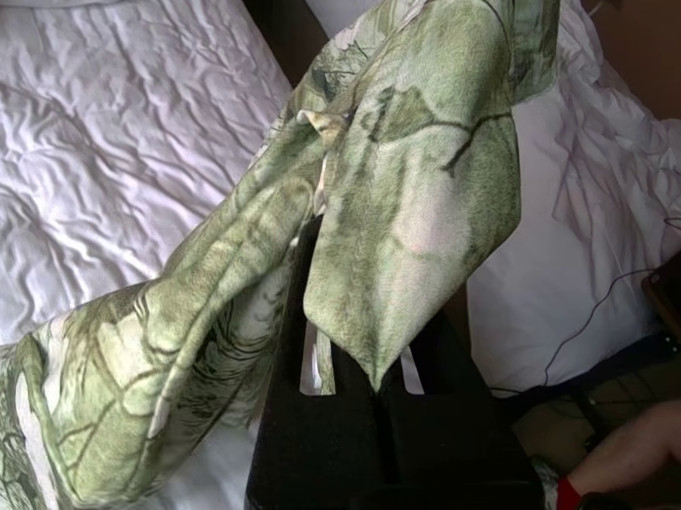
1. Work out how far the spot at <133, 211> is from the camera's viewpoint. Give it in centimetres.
approximately 80.6 centimetres
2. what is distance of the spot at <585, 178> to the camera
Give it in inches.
approximately 57.5 inches
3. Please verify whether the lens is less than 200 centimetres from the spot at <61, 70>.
yes
